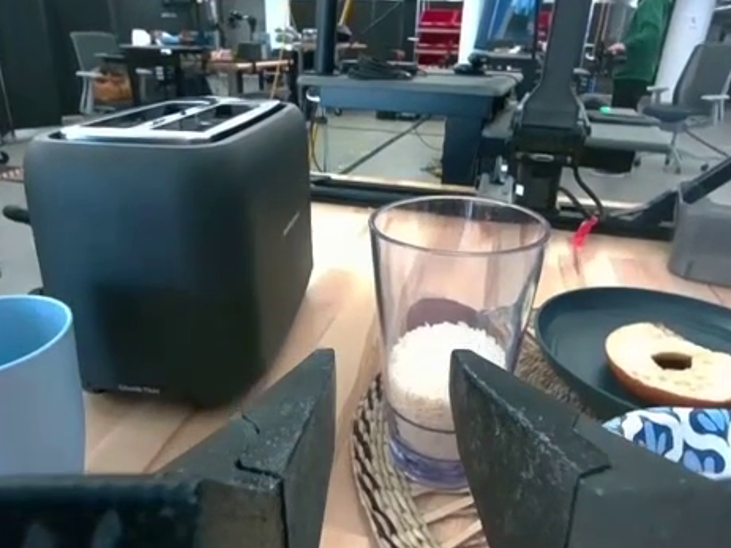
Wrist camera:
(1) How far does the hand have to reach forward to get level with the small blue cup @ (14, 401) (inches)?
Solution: ~3.7 inches
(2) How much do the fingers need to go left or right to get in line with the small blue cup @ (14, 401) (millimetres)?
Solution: 157 millimetres left
